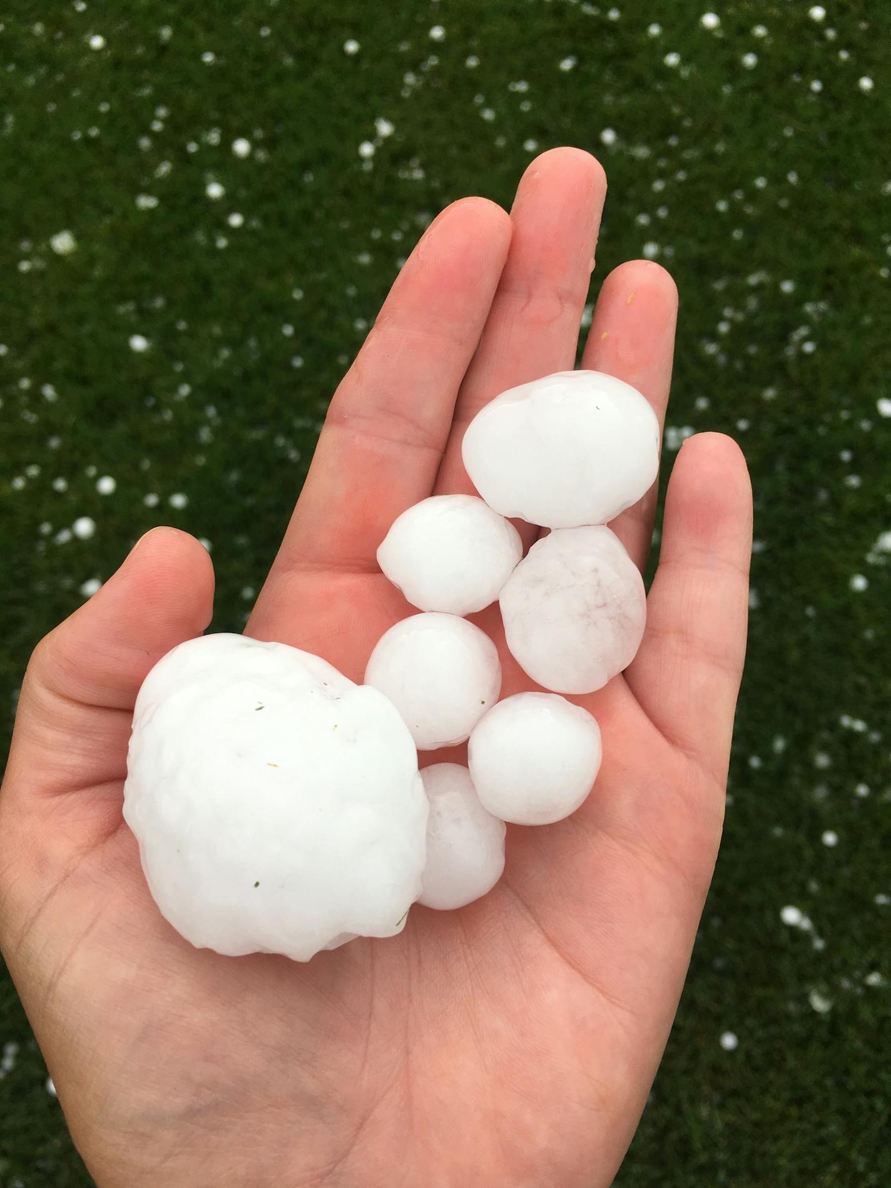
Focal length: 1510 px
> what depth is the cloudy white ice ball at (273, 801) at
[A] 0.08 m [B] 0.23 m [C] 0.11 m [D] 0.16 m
B
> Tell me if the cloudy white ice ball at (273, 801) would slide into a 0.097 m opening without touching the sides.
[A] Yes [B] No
A
